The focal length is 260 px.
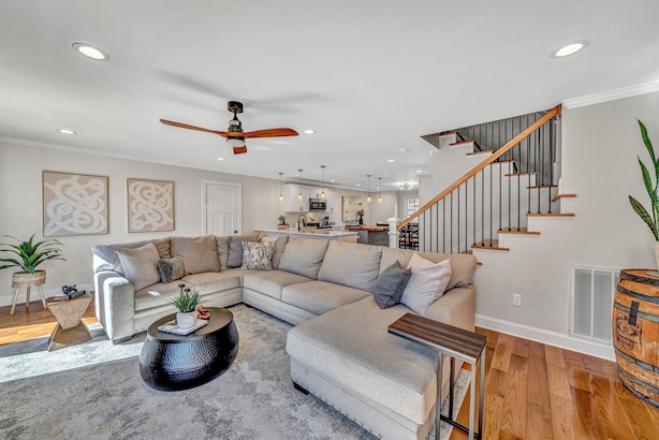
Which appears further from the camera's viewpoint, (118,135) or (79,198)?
(79,198)

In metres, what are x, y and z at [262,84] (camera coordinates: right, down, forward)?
(-0.56, -1.13, 2.14)

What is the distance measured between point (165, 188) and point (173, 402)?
4.58 metres

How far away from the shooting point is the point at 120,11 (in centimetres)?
133

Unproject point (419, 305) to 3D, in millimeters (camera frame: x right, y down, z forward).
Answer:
(723, 688, 2111)

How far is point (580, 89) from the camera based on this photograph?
229 cm

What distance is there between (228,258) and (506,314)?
12.1 ft

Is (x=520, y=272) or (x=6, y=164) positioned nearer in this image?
(x=520, y=272)

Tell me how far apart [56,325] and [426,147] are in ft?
18.0

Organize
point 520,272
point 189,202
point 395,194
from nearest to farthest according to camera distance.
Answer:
point 520,272 < point 189,202 < point 395,194

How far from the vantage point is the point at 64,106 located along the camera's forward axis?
2552 millimetres

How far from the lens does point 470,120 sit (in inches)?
120

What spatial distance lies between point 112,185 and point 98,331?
287 cm

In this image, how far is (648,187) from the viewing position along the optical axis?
2.04 meters

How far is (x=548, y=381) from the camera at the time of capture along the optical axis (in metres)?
2.07

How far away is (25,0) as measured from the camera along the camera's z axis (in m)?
1.25

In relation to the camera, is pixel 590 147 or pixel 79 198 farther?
pixel 79 198

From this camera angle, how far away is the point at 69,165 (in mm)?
4146

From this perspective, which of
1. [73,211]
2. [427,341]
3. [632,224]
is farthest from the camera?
[73,211]

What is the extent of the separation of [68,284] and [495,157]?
6.59 meters

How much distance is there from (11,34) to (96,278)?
7.95 ft

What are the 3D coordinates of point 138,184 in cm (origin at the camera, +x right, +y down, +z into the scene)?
(-364, -69, 488)

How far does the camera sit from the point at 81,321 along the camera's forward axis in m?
3.05
